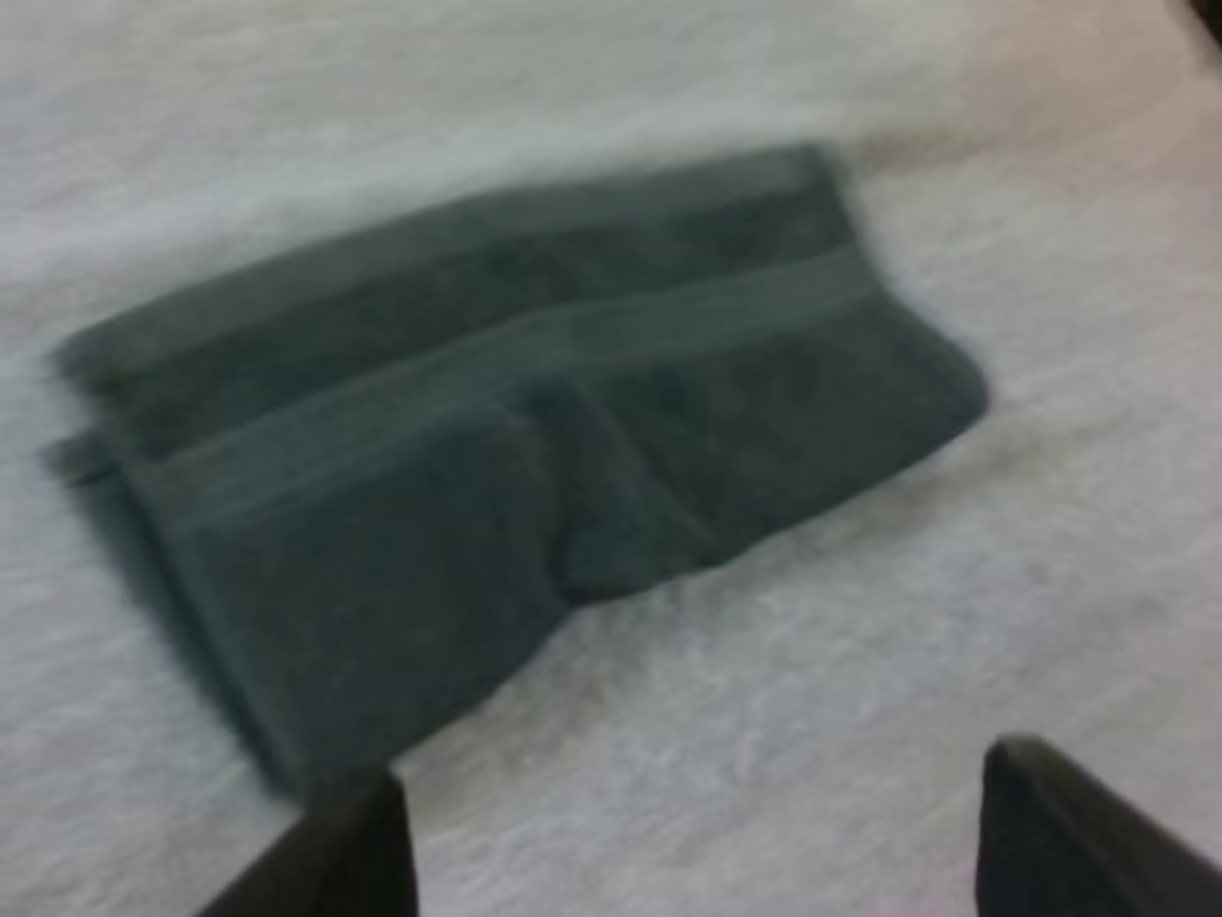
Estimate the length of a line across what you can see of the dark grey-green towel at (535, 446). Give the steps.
Physical span ≈ 14.3 cm
Edge pixels: (407, 218), (619, 594)
Apparent span = √((619 - 407)² + (594 - 218)²) = 432 px
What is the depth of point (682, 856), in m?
0.336
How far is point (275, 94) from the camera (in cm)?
38.5
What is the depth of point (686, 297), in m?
0.422
